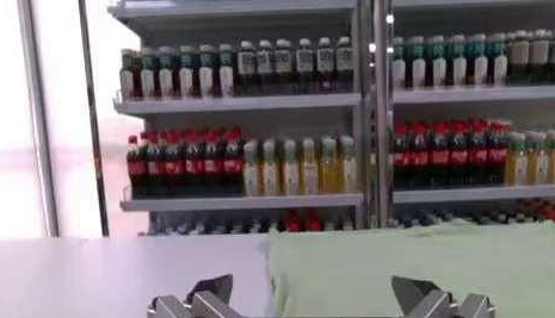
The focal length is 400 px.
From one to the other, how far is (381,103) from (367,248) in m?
0.758

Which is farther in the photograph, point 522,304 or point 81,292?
point 81,292

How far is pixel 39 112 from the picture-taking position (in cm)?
204.1

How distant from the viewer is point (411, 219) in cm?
156.4

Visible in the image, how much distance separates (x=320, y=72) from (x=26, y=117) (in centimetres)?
157.3

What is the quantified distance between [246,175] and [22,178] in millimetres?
1397

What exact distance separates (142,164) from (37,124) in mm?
955

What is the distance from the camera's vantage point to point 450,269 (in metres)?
0.519

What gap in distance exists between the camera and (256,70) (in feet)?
4.714

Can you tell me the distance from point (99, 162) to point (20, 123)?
3.338 feet

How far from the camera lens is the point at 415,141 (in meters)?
1.411

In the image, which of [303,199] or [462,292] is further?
[303,199]

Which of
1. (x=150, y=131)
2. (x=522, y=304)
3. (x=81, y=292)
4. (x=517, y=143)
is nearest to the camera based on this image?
(x=522, y=304)

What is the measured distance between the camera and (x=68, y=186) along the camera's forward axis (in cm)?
209.5

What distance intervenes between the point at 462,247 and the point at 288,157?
0.873 m

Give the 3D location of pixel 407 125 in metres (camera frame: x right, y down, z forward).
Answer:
(0.506, -0.128, 1.523)

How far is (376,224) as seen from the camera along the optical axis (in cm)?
133.1

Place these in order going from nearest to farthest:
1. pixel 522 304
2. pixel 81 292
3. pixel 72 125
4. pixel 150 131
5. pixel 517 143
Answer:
pixel 522 304
pixel 81 292
pixel 517 143
pixel 150 131
pixel 72 125

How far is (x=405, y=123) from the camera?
1619mm

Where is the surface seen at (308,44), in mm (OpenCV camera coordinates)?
(111, -403, 1422)

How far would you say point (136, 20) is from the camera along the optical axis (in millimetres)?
1513

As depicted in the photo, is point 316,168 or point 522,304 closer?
point 522,304

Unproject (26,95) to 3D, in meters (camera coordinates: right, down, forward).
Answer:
(-1.271, -0.318, 2.054)
